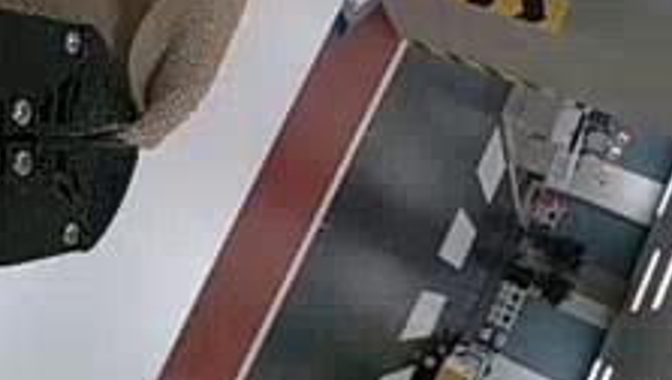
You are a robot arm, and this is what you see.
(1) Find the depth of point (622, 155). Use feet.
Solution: That's 46.5 feet.
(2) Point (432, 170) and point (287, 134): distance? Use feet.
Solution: Just about 8.7 feet.
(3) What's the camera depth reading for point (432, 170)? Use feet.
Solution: It's about 16.5 feet away.
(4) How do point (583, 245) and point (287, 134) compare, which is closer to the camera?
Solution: Point (287, 134) is closer.
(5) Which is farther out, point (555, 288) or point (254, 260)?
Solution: I'd go with point (555, 288).
